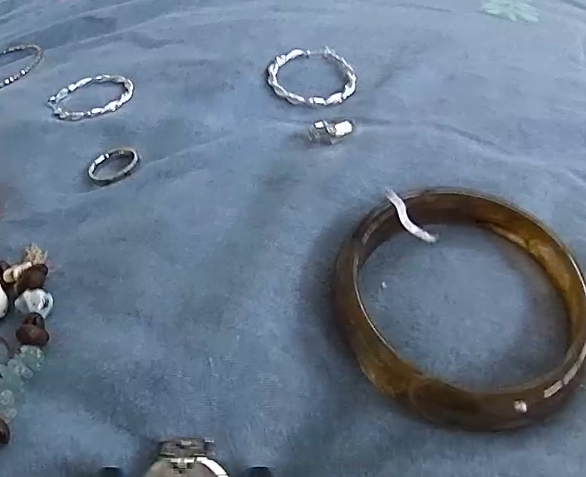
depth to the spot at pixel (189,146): 19.4 cm
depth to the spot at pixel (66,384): 12.3 cm
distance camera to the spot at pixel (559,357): 12.0 cm
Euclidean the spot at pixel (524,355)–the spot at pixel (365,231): 5.6 cm
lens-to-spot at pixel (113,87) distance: 23.7 cm
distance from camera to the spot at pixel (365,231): 14.8 cm
